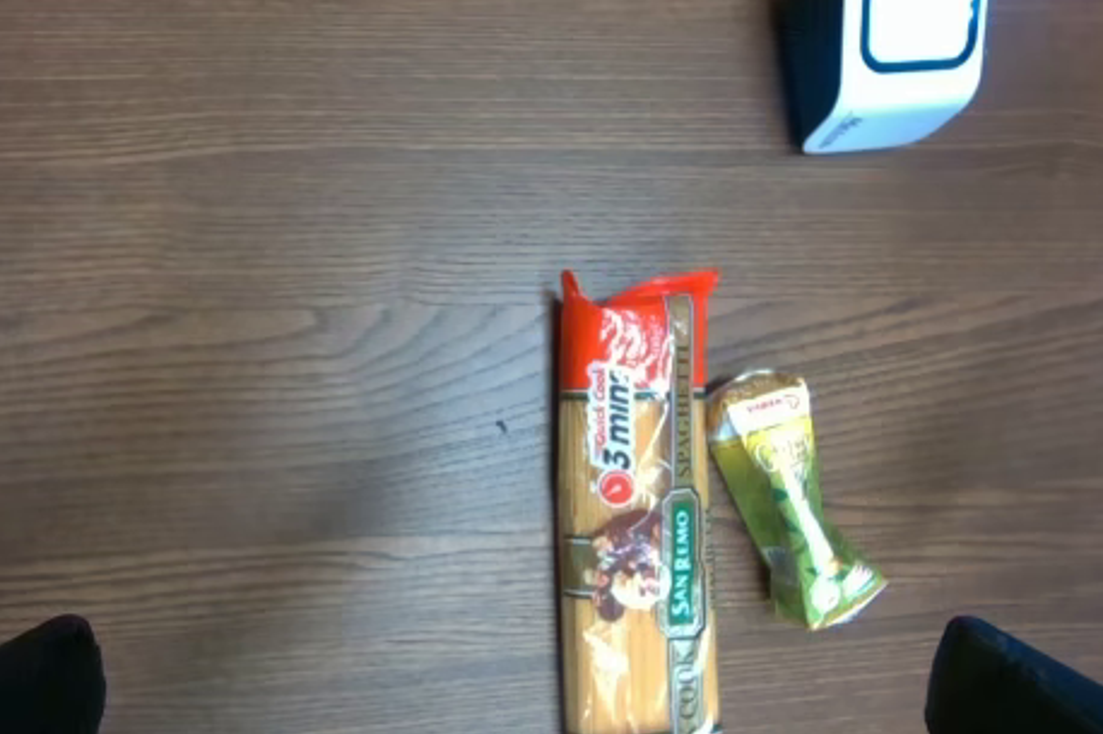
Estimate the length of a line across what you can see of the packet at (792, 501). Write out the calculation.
Real size ≈ 13.8 cm
Opposite edges: (742, 377), (841, 622)
Size in pixels = √((841 - 742)² + (622 - 377)²) = 264 px
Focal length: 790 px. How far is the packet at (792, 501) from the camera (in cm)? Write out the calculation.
Depth = focal length · real size / size in pixels = 790 · 13.8 / 264 = 41.3 cm
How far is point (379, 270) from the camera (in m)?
0.430
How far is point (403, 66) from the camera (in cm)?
44.1
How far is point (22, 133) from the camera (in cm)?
40.2
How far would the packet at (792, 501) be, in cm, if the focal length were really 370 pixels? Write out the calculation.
Depth = focal length · real size / size in pixels = 370 · 13.8 / 264 = 19.3 cm
